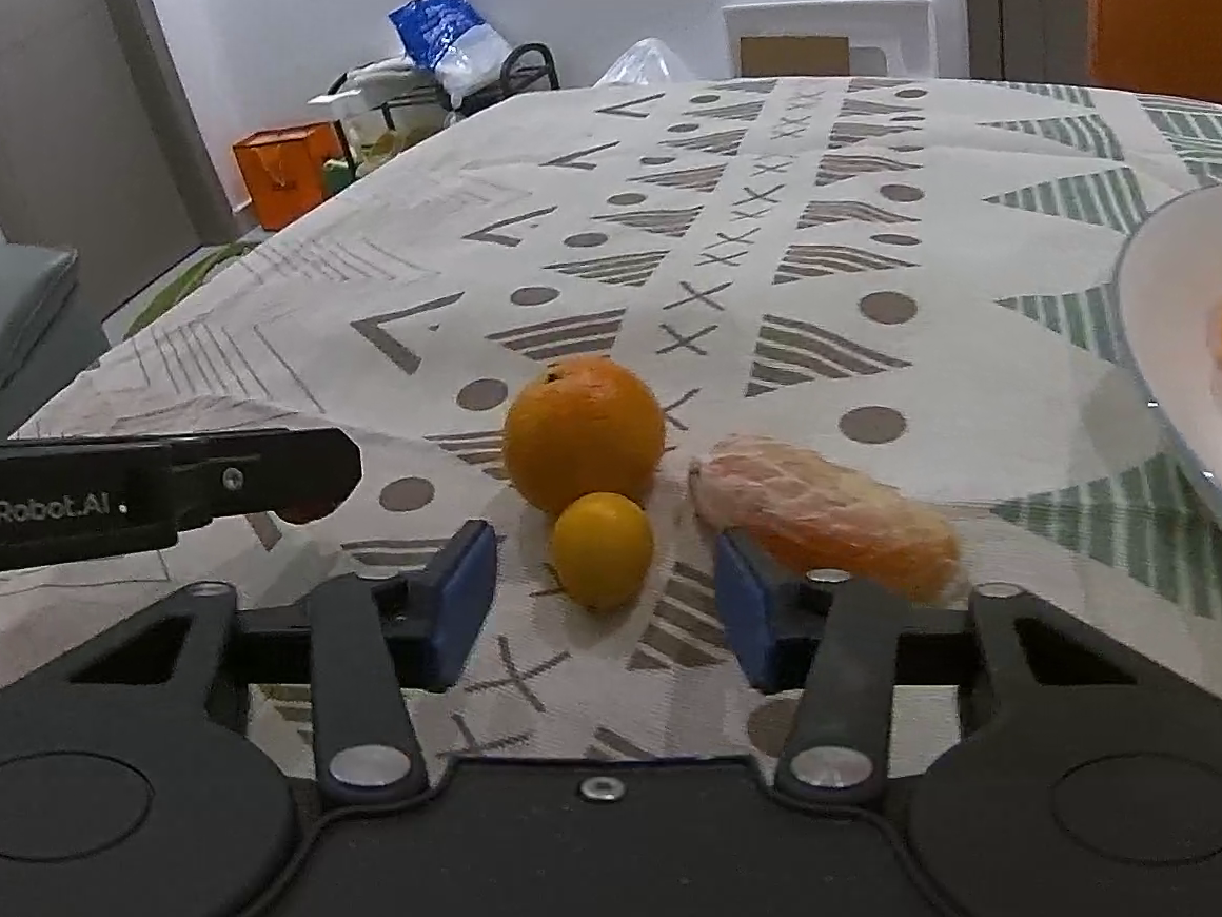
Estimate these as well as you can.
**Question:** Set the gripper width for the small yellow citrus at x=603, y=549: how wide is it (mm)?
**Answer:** 24 millimetres

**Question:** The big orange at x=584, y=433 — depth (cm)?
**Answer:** 19.2 centimetres

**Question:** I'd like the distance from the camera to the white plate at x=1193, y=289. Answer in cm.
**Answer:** 18.4 centimetres

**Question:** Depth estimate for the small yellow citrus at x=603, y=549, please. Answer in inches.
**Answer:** 6.8 inches

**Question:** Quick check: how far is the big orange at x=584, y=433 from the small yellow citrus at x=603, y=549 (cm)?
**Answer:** 3.1 centimetres

